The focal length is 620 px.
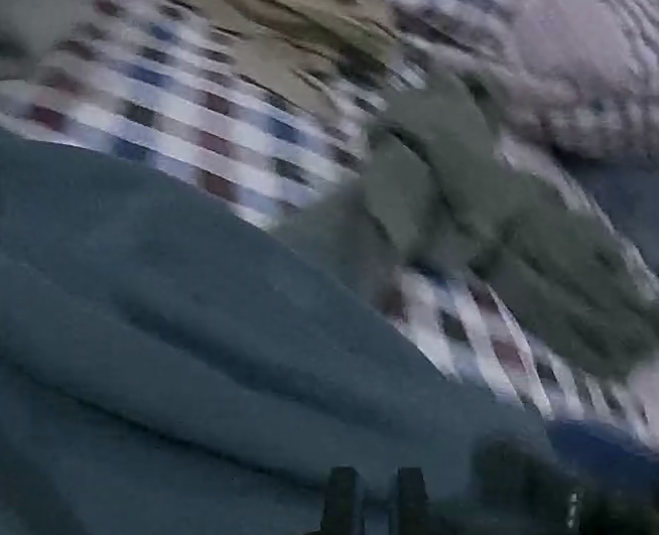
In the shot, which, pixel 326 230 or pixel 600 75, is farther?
pixel 600 75

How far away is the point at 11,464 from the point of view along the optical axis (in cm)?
14.7

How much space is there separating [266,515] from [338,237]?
0.17 metres

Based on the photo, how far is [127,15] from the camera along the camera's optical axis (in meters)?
0.45

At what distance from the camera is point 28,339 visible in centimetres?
16.2

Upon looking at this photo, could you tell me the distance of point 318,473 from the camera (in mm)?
181

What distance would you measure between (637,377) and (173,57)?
492mm

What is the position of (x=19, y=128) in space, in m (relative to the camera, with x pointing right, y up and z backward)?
(-0.151, 0.070, -0.271)

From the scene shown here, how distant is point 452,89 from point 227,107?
16.1 cm

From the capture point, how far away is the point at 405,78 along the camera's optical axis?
78.9cm

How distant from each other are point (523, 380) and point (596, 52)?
27.97 inches

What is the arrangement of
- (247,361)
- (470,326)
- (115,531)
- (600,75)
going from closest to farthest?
(115,531)
(247,361)
(470,326)
(600,75)

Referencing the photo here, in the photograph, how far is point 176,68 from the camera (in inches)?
16.62

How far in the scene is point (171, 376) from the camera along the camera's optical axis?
179 millimetres

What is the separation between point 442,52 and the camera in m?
0.81

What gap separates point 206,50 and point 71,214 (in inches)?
11.84

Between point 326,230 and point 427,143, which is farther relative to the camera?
point 427,143

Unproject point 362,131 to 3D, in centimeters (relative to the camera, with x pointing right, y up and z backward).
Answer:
(2.6, 11.4, -51.1)

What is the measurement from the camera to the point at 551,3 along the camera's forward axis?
84.7cm

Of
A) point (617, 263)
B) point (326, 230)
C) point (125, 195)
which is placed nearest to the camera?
point (125, 195)

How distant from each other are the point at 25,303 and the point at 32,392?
0.085 ft

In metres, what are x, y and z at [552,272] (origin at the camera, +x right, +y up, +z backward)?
(0.165, -0.002, -0.442)

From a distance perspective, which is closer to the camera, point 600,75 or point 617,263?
point 617,263
